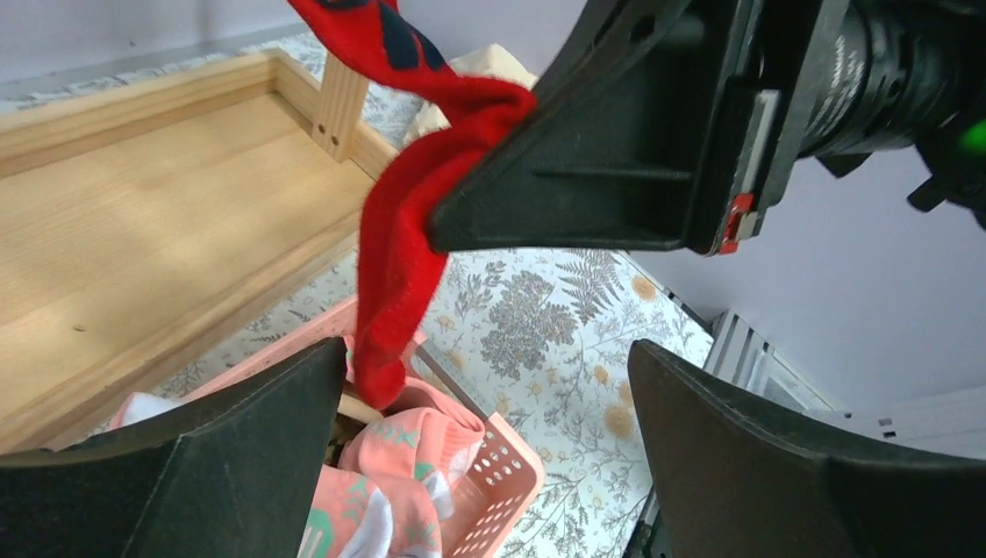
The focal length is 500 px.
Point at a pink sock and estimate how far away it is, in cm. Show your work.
Pixel: (419, 446)
Opposite edges: (377, 422), (467, 468)
Apparent size = sqrt((467 - 377)**2 + (468 - 422)**2) = 101 px
Physical size ~ 7.9 cm
Distance from the camera = focal length * physical size / apparent size = 500 * 7.9 / 101 = 39.1 cm
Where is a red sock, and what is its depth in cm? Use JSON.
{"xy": [361, 28], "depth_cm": 15.3}
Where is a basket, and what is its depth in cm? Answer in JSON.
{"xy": [498, 488], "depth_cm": 41.7}
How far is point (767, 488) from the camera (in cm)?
7.5
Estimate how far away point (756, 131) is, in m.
0.141
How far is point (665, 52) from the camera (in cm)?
14.1
